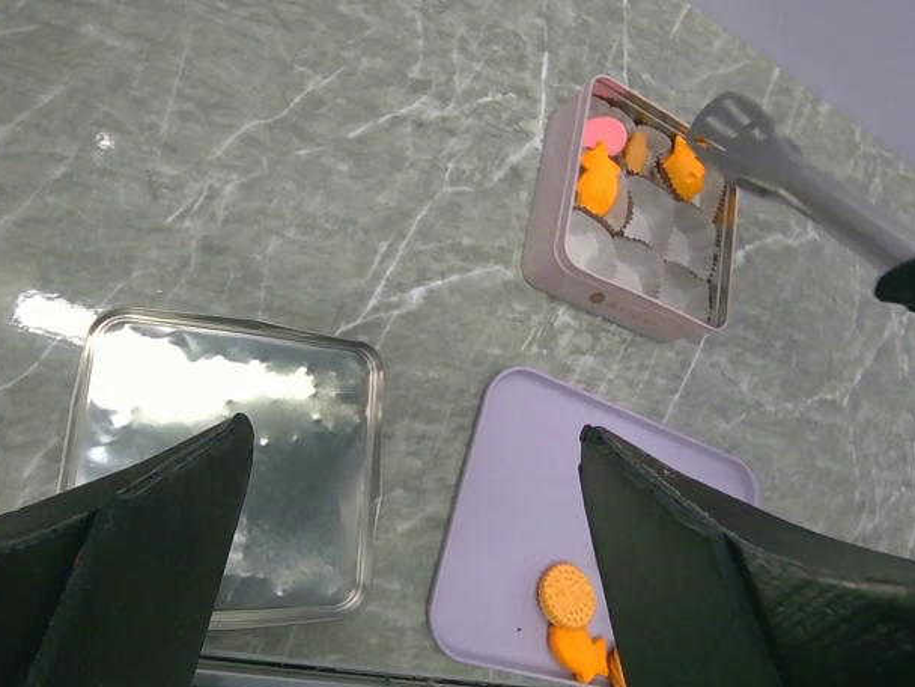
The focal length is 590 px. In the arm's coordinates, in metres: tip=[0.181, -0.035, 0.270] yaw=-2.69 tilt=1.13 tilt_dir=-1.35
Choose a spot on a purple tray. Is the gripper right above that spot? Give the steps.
Purple tray: pixel (518, 523)
Going straight down, the gripper lands at: (250, 461)
Gap right in the image ≈ 0.202 m
Gap up in the image ≈ -0.041 m
Image right, in the arm's axes = (cos(yaw), sin(yaw)) = (cos(-2.69), sin(-2.69)) = (-0.900, -0.436)
Image up, in the arm's axes = (-sin(yaw), cos(yaw)) = (0.436, -0.900)
Move = gap right × image right + gap up × image up = 0.202 × (-0.900, -0.436) + (-0.041) × (0.436, -0.900) = (-0.200, -0.051) m
Goal = tip + move = (0.181, -0.035) + (-0.200, -0.051) = (-0.019, -0.086) m
Distance to move = √((-0.200)² + (-0.051)²) = 0.206 m
Lined up (within 0.02 m)? 0.206 ≥ 0.02, so no
